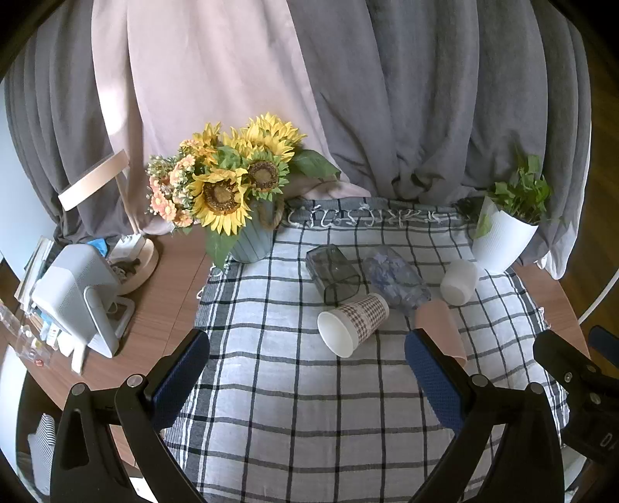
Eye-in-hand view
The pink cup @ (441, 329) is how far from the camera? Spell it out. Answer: Two hundred eighty-one millimetres.
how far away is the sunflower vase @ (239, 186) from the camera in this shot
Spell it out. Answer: Two hundred seventy-three millimetres.
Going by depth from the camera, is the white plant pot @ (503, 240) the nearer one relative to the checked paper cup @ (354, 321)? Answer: No.
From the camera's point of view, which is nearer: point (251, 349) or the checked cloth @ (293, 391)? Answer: The checked cloth @ (293, 391).
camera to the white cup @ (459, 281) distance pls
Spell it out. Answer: Three hundred forty-three millimetres.
